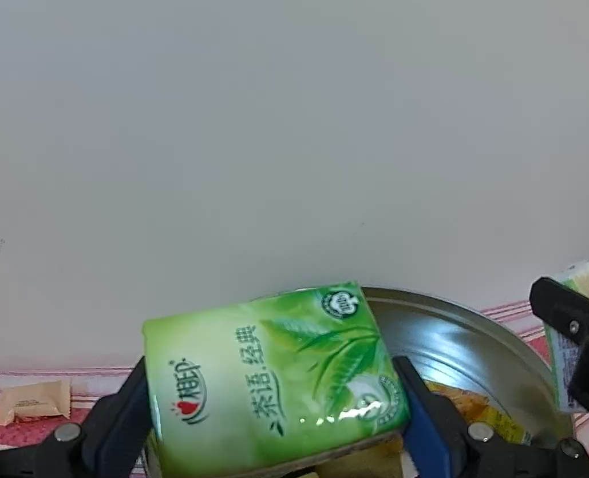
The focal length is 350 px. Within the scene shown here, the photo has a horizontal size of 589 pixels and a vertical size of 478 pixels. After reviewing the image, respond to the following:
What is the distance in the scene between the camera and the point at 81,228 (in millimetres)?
289

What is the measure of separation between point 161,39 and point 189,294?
0.244 m

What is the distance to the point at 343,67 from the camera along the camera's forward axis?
29.3 centimetres

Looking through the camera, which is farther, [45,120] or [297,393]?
[45,120]

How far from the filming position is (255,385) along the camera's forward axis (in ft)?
0.292

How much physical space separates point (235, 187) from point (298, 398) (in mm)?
248

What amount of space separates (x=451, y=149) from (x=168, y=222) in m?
0.298

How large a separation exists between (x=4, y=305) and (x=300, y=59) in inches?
15.71

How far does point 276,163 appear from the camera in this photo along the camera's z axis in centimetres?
31.3

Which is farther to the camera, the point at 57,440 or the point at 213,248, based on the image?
the point at 213,248

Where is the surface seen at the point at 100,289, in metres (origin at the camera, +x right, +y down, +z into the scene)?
(-0.195, 0.048, 0.312)

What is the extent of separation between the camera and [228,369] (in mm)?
91

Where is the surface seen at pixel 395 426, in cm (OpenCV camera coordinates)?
(2.9, 5.2, 8.5)

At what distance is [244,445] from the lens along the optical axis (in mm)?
79

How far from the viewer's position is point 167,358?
91 millimetres

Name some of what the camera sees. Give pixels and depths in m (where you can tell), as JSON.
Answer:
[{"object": "metal bowl", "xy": [485, 336]}, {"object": "beige sachet", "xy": [32, 400], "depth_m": 0.259}, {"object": "green tea-leaf tissue pack", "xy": [273, 387], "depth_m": 0.089}]

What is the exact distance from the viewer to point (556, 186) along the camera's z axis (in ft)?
1.299

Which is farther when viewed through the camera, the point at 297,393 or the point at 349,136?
the point at 349,136
